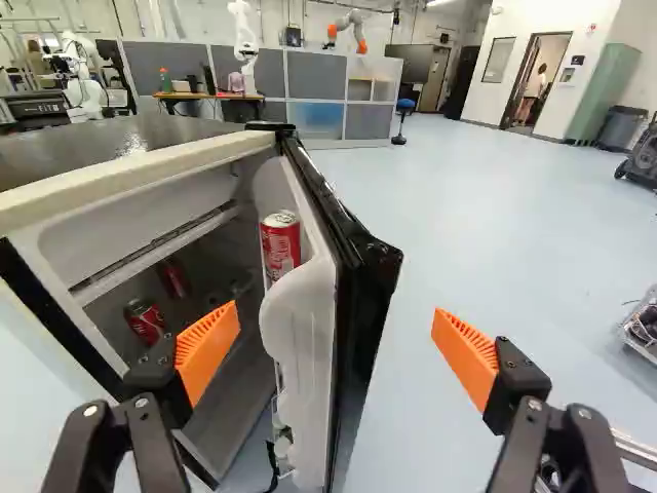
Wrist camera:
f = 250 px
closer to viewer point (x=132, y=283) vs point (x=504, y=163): point (x=132, y=283)
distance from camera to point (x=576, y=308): 129 cm
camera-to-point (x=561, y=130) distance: 527 cm
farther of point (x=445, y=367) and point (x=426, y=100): point (x=426, y=100)
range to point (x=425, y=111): 806 cm
